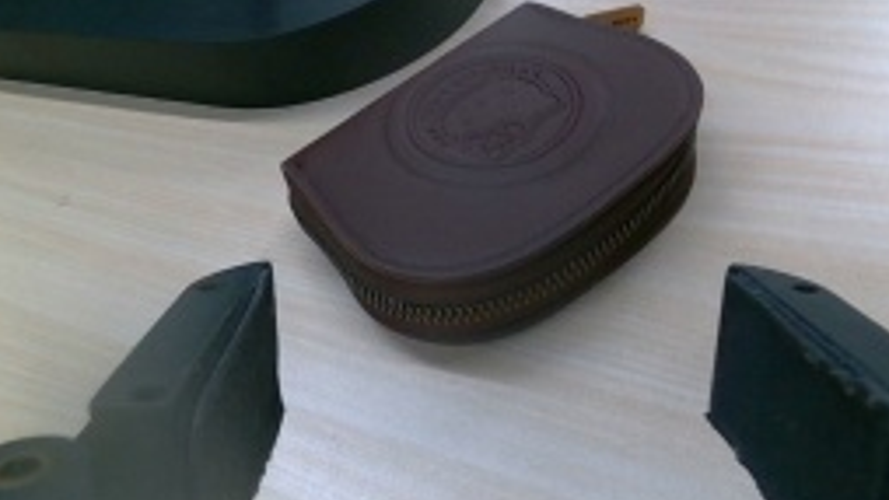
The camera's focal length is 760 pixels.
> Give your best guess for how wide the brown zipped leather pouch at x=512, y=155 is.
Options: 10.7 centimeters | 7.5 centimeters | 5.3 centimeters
10.7 centimeters
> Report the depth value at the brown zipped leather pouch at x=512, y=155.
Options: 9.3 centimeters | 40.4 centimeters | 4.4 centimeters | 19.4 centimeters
19.4 centimeters
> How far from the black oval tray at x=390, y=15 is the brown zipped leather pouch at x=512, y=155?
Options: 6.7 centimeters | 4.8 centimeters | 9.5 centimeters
9.5 centimeters
